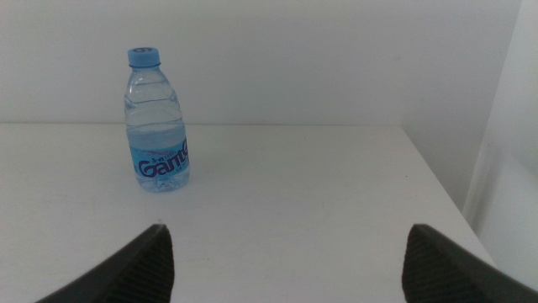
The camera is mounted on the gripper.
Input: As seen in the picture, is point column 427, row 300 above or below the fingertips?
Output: below
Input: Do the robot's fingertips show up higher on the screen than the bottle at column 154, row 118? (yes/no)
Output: no
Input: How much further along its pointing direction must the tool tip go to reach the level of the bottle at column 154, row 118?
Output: roughly 0.306 meters
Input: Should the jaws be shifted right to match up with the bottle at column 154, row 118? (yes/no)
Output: no
